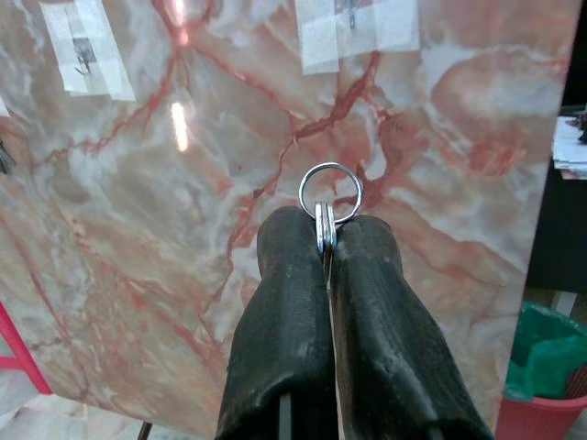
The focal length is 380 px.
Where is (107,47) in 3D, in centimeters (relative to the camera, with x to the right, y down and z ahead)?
(-19.9, -18.0, 38.9)

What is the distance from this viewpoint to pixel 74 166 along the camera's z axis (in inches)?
19.04

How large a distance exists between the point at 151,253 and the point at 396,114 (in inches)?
14.52

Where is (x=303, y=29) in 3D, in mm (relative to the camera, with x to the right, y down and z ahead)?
(5, -164, 324)

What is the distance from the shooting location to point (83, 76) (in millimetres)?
415

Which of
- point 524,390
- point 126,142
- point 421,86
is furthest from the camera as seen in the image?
point 524,390

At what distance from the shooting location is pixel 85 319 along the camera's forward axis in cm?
64.4

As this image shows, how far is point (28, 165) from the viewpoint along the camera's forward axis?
0.512m

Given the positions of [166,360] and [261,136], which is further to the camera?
[166,360]

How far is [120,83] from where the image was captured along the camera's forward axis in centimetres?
40.4

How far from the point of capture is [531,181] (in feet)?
1.049

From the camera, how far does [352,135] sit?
1.150 ft

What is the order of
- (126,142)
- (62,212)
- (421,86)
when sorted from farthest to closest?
1. (62,212)
2. (126,142)
3. (421,86)

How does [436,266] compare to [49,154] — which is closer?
[436,266]

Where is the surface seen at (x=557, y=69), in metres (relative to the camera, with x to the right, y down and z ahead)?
(0.196, -0.112, 0.280)

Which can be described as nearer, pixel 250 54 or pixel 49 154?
pixel 250 54

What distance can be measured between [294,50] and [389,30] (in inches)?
3.29

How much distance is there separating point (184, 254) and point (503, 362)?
40.1 cm

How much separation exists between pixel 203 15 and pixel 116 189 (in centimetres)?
24.8

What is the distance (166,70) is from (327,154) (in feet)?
0.616

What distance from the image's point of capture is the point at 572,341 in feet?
2.660

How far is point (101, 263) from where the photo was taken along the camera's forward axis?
55.8 cm

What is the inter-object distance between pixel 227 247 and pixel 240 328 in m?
0.402
